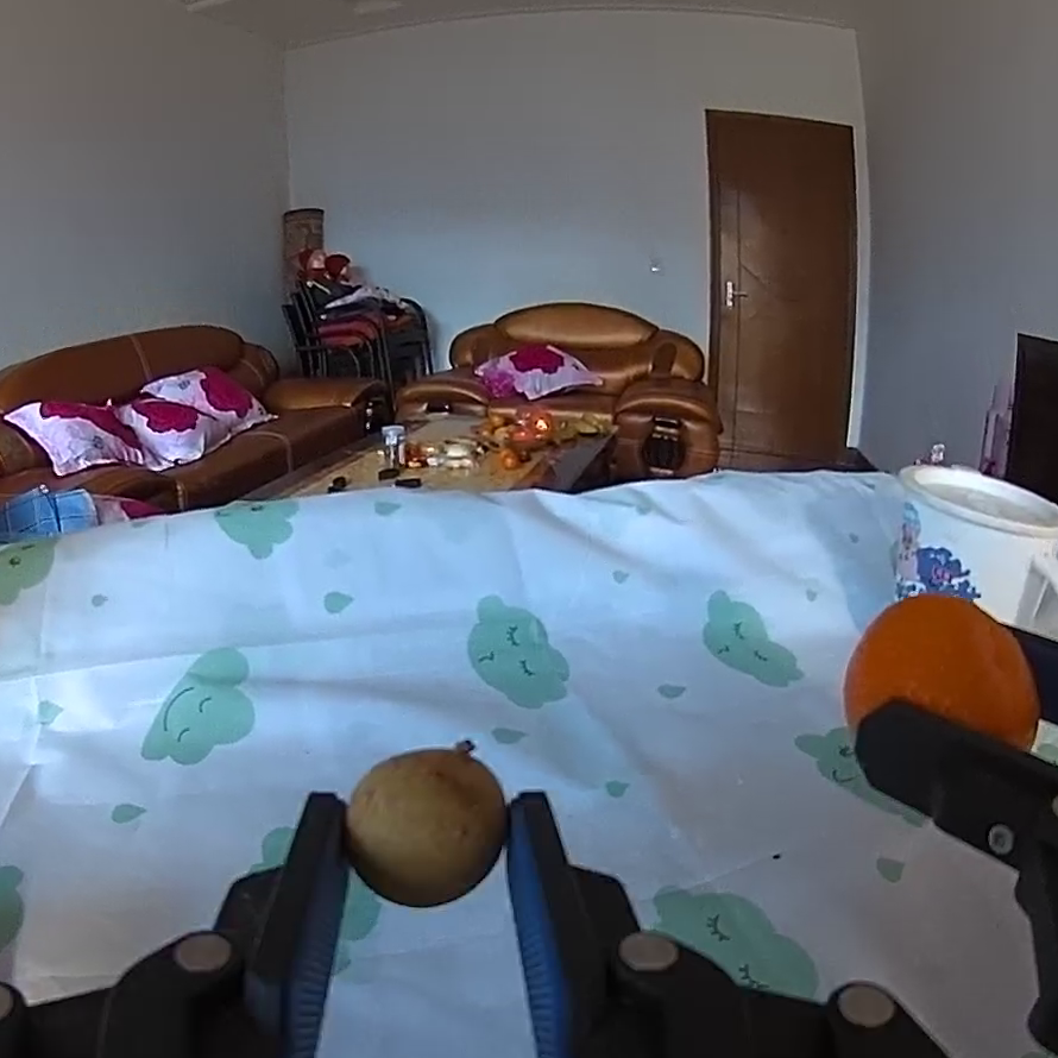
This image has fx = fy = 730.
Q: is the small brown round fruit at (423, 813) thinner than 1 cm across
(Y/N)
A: N
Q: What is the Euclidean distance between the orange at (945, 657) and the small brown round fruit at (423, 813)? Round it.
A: Somewhere around 10 cm.
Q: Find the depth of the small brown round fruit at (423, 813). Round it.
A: Roughly 11 cm.
